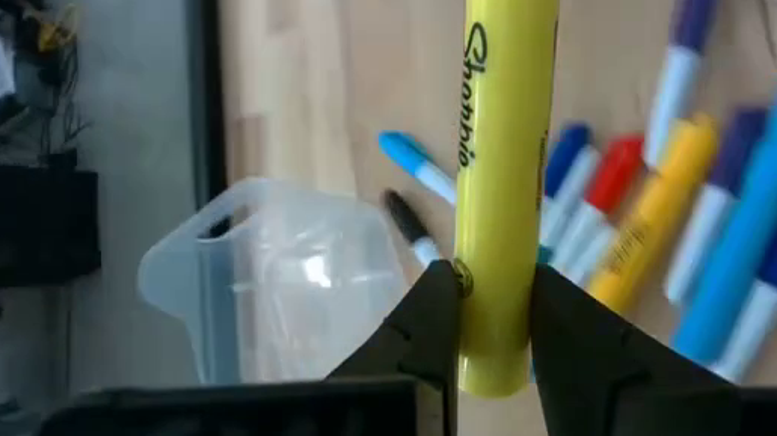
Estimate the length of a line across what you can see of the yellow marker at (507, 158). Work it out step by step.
Physical span ≈ 1.6 cm
Endpoints: (458, 156), (541, 161)
Span in the image = √((541 - 458)² + (161 - 156)²) = 83 px
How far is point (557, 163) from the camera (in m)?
0.232
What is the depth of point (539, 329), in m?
0.089
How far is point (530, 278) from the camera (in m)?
0.096
